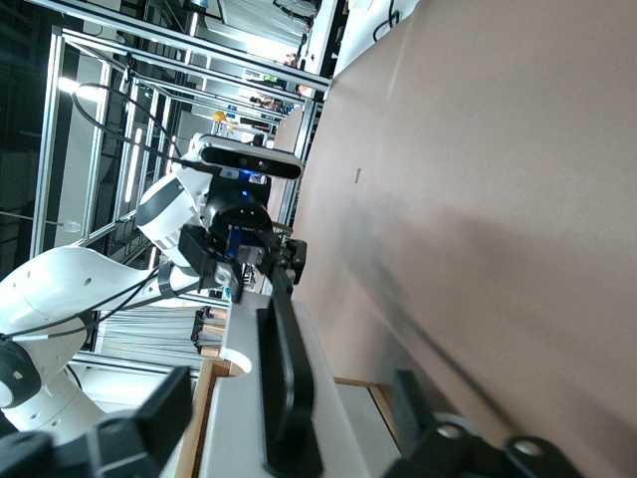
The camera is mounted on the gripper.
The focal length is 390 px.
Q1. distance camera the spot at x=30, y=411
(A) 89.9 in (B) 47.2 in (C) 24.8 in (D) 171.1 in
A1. (C)

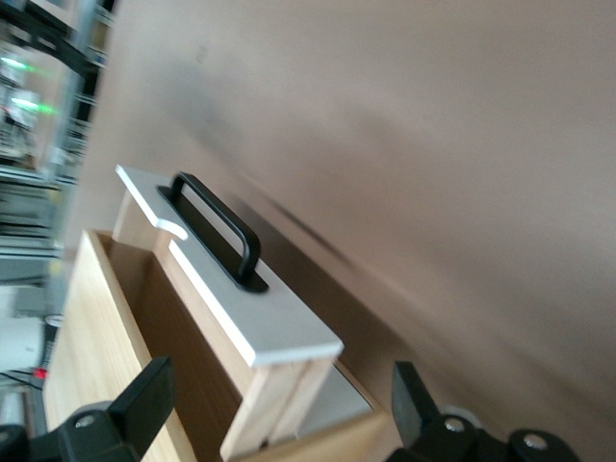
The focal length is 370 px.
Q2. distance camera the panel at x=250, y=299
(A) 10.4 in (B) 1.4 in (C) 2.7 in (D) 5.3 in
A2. (A)

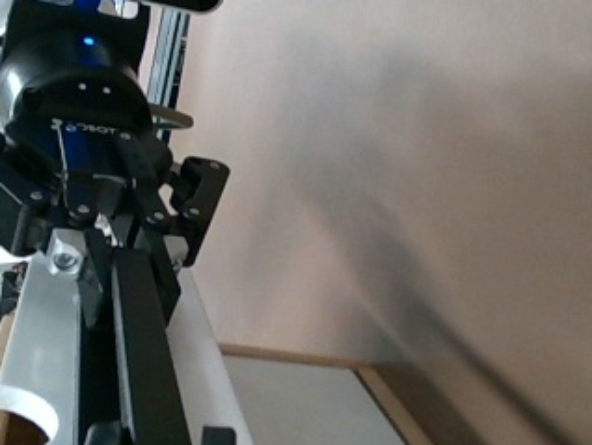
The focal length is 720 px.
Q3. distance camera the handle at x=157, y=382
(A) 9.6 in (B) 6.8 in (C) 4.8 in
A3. (B)

